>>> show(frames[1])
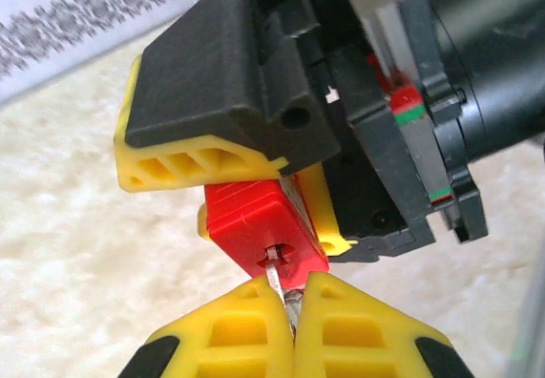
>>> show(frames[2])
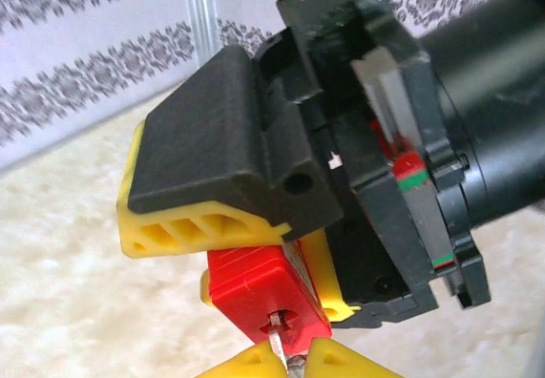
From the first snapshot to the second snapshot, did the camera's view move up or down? Up.
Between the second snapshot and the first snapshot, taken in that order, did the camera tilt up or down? Down.
